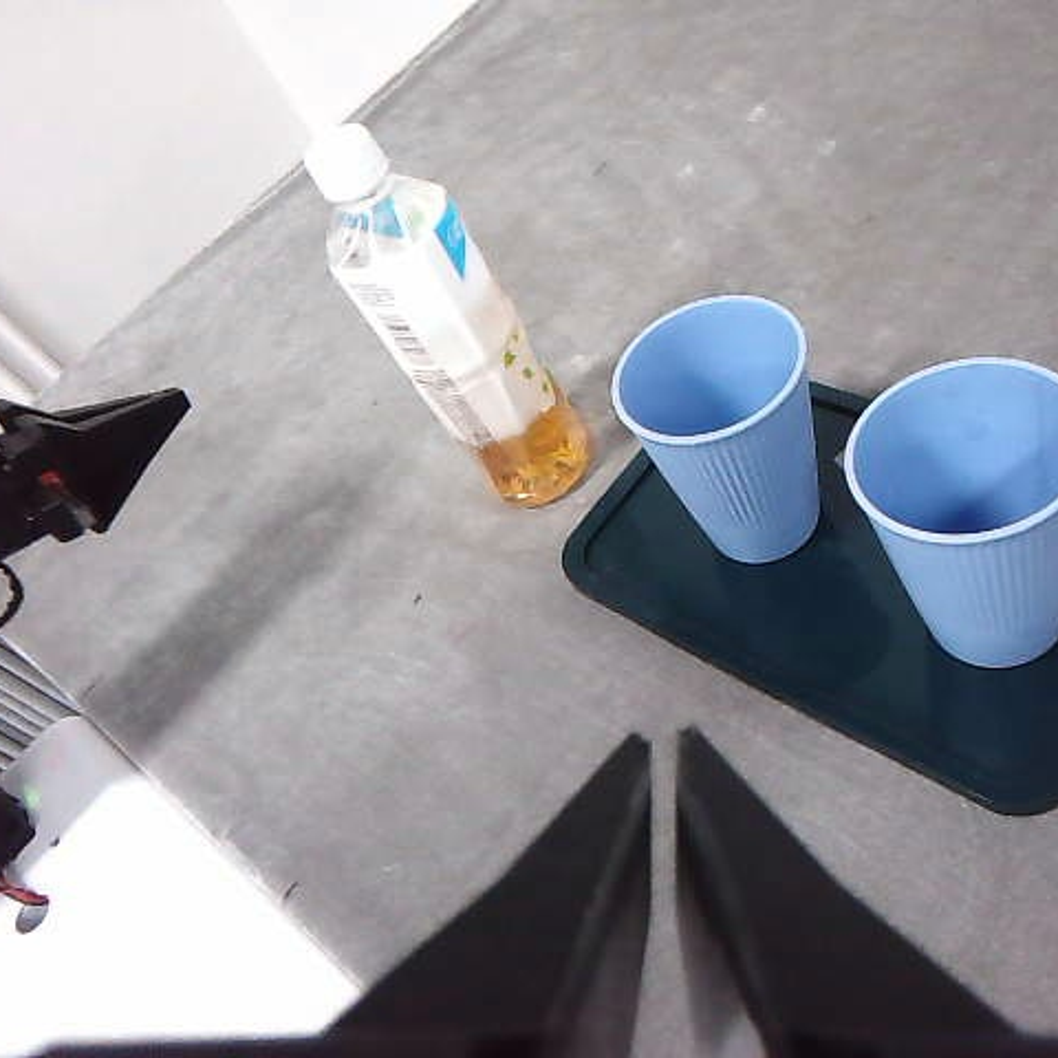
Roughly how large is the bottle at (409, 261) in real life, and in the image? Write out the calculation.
Real size ≈ 20.9 cm
Opposite edges: (321, 138), (570, 486)
Size in pixels = sqrt((570 - 321)^2 + (486 - 138)^2) = 428 px
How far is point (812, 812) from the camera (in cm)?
39.8
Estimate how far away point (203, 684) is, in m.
0.552
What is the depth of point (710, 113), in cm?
72.6
